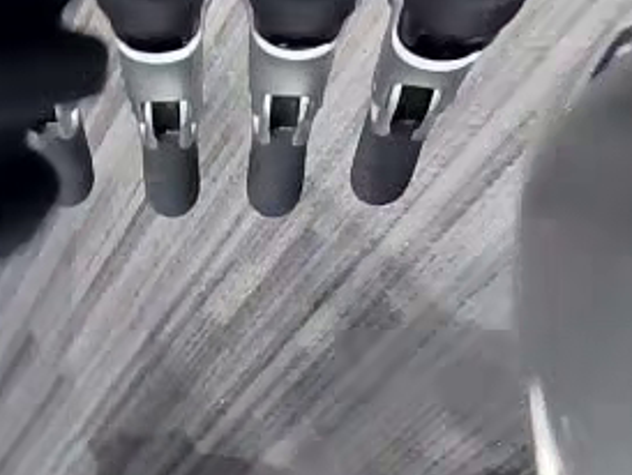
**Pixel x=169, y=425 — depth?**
The camera is separated from pixel x=169, y=425 by 93.3 centimeters.

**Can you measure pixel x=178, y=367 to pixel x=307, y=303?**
The direct distance between pixel x=178, y=367 and pixel x=307, y=303 works out to 22.1 centimeters.

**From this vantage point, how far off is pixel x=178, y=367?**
The range from the camera to pixel x=178, y=367 is 91.7 centimeters.

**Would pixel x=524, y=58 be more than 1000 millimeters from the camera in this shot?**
nope

